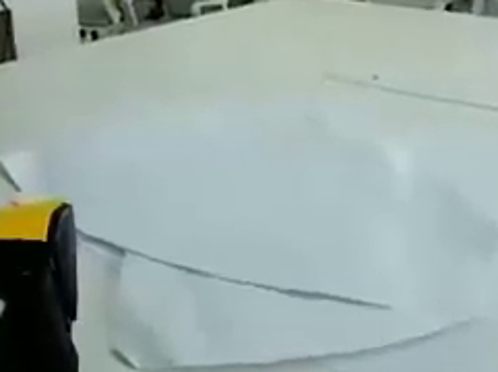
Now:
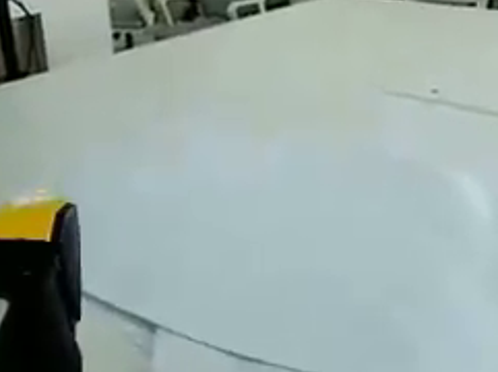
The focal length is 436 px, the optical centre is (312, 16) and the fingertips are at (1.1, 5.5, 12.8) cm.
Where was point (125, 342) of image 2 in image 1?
[96, 262]
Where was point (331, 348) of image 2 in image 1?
[271, 267]
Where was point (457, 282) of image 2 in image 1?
[391, 226]
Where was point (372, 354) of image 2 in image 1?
[307, 273]
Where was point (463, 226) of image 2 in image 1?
[407, 189]
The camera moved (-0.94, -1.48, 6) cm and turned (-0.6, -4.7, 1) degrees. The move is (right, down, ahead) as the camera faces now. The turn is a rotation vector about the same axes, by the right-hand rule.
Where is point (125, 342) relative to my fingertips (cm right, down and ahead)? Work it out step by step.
In image 1: (96, 262)
Lens distortion: too large to triangulate
Depth by eye ≈ 16.8 cm
Right of the camera ≈ -10.1 cm
Down from the camera ≈ 17.5 cm
Offset = (right, down, depth) - fingertips = (-10.1, 17.5, 16.8) - (1.1, 5.5, 12.8) = (-11.2, 12.0, 4.0) cm
Between the fingers? no
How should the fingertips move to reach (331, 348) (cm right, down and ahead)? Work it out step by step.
In image 1: (271, 267)
Lens distortion: too large to triangulate
Depth by eye ≈ 17.4 cm
Right of the camera ≈ 1.0 cm
Down from the camera ≈ 16.9 cm
Offset = (right, down, depth) - fingertips = (1.0, 16.9, 17.4) - (1.1, 5.5, 12.8) = (-0.1, 11.4, 4.6) cm
Between the fingers? no
